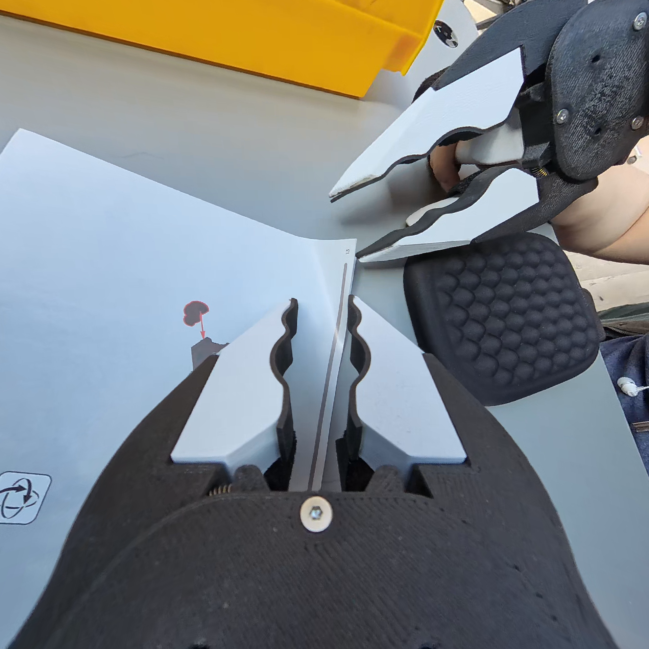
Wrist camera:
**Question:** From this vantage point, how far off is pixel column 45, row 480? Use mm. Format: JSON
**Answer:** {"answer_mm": 103}

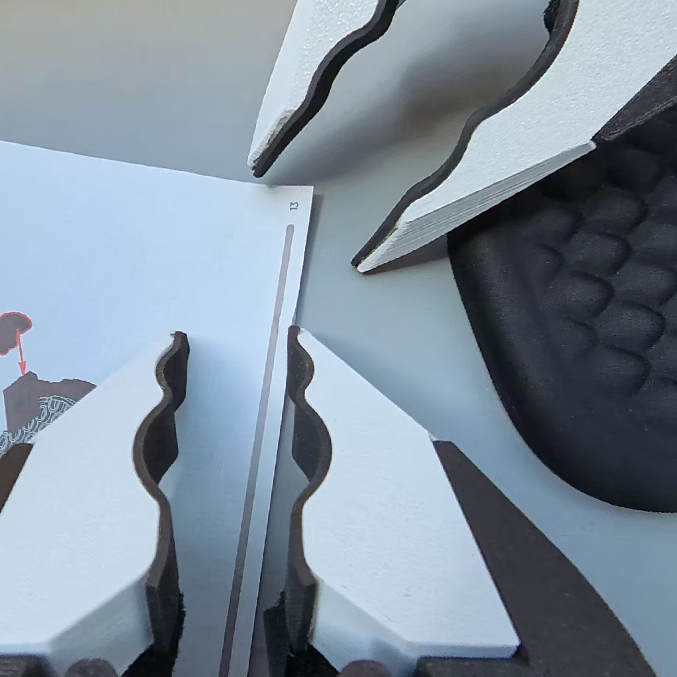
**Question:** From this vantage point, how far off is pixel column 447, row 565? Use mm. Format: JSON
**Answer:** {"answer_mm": 74}

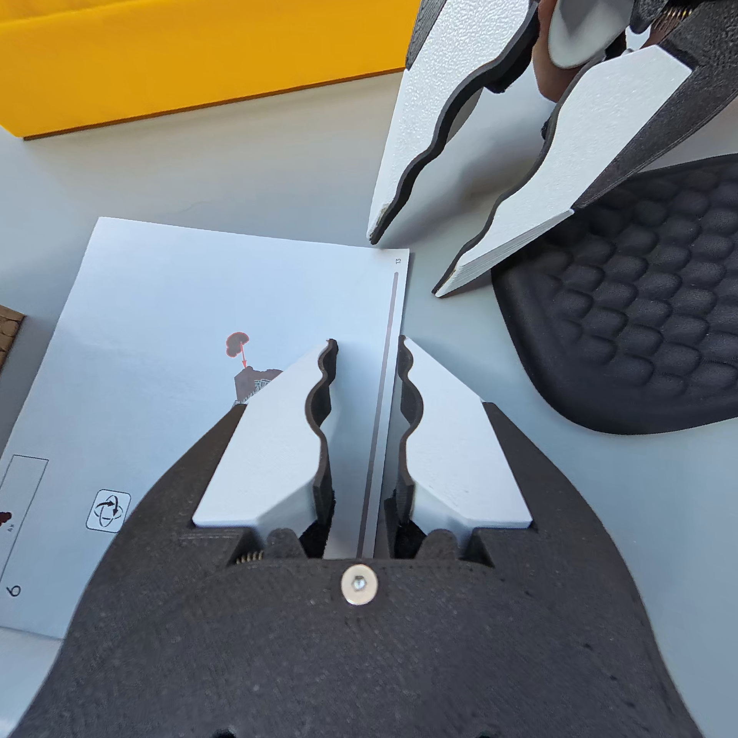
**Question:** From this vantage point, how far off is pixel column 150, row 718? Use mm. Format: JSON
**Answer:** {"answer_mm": 38}

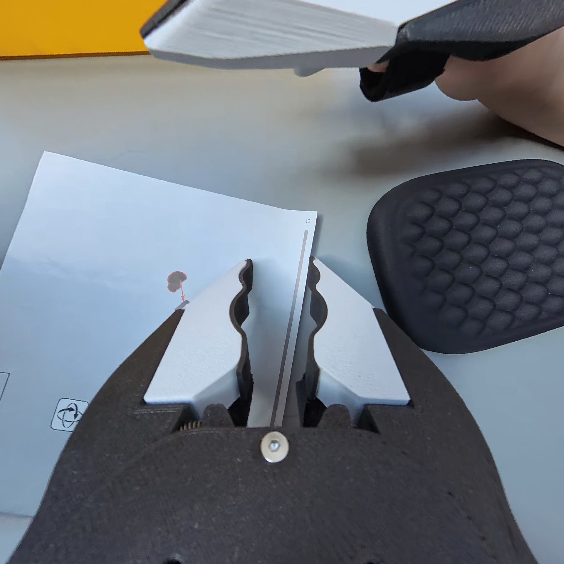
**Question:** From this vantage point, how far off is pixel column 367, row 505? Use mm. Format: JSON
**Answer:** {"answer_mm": 42}

